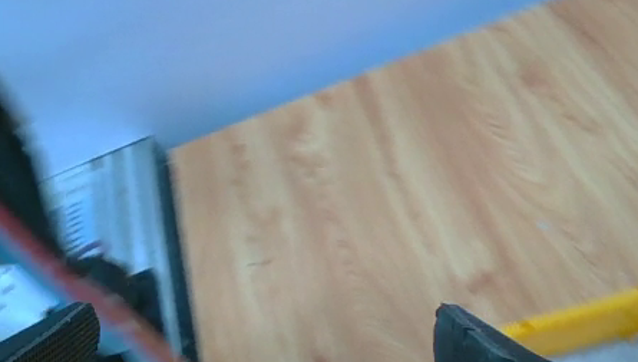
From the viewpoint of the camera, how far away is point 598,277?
21.57 inches

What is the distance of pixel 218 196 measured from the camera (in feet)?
2.373

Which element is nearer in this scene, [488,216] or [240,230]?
[488,216]

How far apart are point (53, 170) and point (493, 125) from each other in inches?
22.01

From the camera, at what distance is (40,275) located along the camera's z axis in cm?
22.9

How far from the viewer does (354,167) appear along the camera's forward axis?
694 mm

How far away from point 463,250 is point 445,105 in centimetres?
19.0

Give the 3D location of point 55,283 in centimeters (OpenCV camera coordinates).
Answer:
(-10.2, 3.9, 23.1)

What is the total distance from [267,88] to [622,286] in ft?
1.544

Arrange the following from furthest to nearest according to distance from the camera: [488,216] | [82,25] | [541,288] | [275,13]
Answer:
[275,13], [82,25], [488,216], [541,288]

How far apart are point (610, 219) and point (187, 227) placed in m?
0.440

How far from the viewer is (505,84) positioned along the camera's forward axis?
70.7 centimetres

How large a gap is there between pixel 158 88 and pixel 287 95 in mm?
165

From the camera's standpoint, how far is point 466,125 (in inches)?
27.00

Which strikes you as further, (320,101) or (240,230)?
(320,101)

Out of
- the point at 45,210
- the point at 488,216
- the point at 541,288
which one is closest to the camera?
the point at 45,210

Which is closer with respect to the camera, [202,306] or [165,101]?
[202,306]

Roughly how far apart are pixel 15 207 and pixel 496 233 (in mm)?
463

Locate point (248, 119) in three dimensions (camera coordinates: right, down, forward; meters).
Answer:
(-0.090, -0.076, 0.788)

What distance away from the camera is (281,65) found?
2.561 feet

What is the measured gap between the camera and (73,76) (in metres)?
0.717

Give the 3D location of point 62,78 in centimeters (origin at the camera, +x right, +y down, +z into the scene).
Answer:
(-29.9, -11.9, 71.6)

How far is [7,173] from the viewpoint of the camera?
0.809 ft
